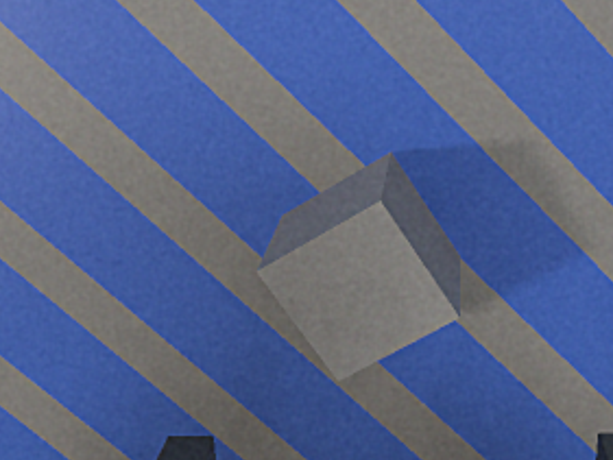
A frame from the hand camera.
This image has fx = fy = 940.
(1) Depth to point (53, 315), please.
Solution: I'd say 12in.
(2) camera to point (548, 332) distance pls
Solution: Point (548, 332) sits about 11in away.
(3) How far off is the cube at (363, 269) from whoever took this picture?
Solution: The cube at (363, 269) sits about 9in away.
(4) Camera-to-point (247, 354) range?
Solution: Looks like 12in.
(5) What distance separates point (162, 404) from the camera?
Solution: About 12in from the camera.
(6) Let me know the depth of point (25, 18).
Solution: That's 10in.
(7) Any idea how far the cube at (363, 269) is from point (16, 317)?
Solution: Straight line: 5in.
